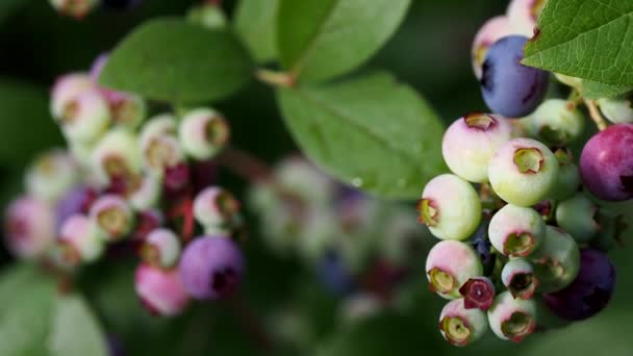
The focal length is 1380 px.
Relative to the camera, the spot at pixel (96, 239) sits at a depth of 10 inches.
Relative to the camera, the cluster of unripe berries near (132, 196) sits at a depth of 10 inches.
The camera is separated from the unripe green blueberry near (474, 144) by 8 inches.
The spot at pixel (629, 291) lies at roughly 13 inches from the camera.
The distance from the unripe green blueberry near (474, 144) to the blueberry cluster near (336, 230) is 5 inches.
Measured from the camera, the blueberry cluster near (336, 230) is 13 inches away.
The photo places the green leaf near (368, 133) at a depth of 10 inches.
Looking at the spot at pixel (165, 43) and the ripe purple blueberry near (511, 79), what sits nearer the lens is the ripe purple blueberry near (511, 79).
